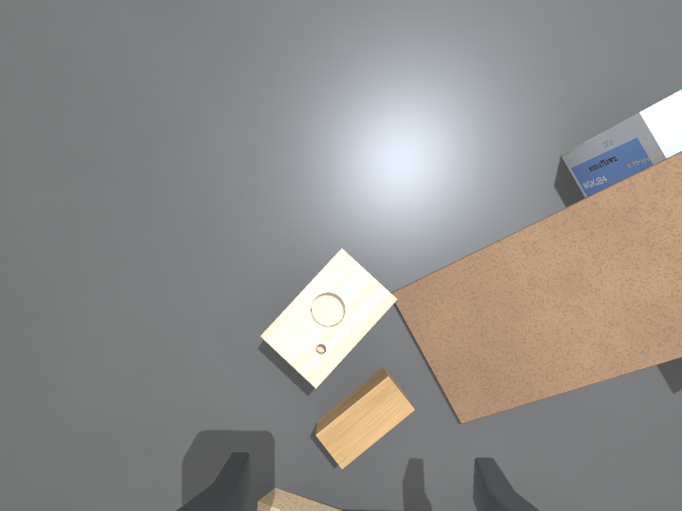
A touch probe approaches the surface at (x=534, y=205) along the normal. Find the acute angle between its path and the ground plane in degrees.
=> 90°
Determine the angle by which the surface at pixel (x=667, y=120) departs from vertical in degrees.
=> 90°
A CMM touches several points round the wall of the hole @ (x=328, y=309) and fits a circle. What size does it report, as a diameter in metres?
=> 0.018 meters
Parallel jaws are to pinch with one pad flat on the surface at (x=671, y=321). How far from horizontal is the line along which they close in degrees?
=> 64°
